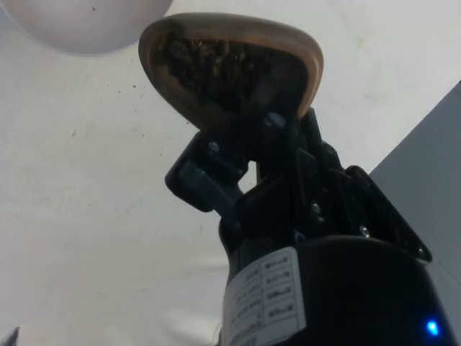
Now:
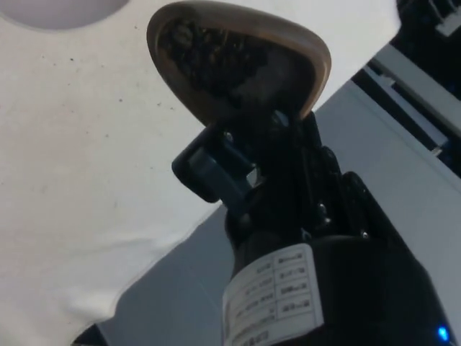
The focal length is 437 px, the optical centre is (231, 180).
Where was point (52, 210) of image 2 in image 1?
[140, 230]
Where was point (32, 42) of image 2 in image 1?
[95, 72]
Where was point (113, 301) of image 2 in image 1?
[216, 327]
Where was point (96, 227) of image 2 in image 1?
[187, 248]
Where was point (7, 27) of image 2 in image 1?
[71, 59]
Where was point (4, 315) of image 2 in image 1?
[110, 331]
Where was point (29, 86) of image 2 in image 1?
[99, 112]
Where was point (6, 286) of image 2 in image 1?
[108, 303]
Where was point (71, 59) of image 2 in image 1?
[135, 85]
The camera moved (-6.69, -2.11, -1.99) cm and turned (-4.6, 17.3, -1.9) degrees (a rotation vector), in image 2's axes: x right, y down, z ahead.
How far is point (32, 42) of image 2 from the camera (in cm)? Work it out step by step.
Same point in image 1: (95, 72)
Lens distortion: small
Corrected for the turn = (95, 72) rotated by (4.6, -17.3, 1.9) degrees = (-71, 5)
Parallax in x = -71 - 32 = -103 px
Pixels from centre = -71 - 231 = -302 px
Depth = (focal length × move right - pixels from centre × move ahead) / parallax = (437 × (-6.69) - (-302) × (-1.99)) / (-103) = (-2923.53 - 600.98) / (-103) = -3524.51 / (-103) = 34.2 cm
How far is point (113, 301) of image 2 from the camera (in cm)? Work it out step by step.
Same point in image 1: (216, 327)
Lens distortion: small
Corrected for the turn = (216, 327) rotated by (4.6, -17.3, 1.9) degrees = (76, 293)
Parallax in x = 76 - 113 = -37 px
Pixels from centre = 76 - 231 = -155 px
Depth = (focal length × move right - pixels from centre × move ahead) / parallax = (437 × (-6.69) - (-155) × (-1.99)) / (-37) = (-2923.53 - 308.45) / (-37) = -3231.98 / (-37) = 87.4 cm
